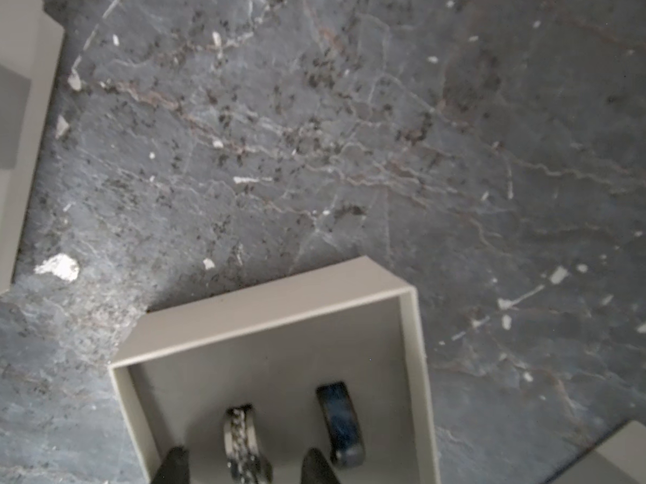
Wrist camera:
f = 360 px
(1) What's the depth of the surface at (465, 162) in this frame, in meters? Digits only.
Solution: 0.120
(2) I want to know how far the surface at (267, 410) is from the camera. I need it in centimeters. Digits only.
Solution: 10.7
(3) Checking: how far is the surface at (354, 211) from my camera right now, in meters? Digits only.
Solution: 0.114
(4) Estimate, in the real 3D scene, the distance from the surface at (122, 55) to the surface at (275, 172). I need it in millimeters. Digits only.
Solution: 52
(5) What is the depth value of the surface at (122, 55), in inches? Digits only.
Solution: 3.6
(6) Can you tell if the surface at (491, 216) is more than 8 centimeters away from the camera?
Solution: Yes.
